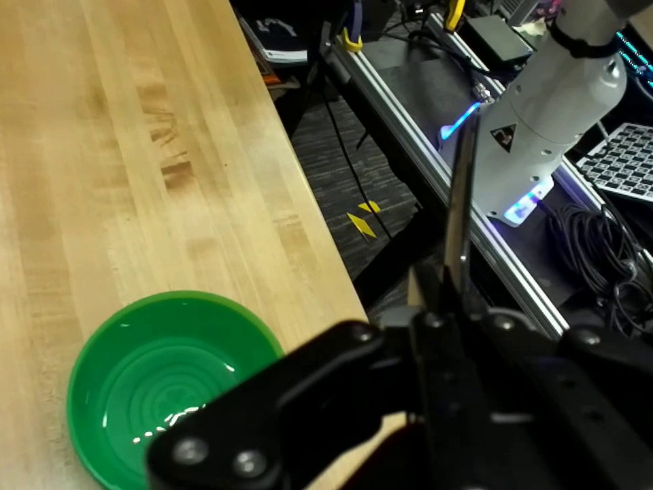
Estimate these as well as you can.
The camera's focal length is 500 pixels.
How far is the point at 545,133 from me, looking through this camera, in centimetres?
60.2 centimetres, roughly.

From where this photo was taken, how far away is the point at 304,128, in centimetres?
Depth: 216.3 centimetres.

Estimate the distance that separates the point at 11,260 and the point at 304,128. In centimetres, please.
I get 188.9 centimetres.

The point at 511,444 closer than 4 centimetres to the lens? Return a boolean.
False

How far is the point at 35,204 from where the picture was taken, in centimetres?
Its depth is about 37.4 centimetres.

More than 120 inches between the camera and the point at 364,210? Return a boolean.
False

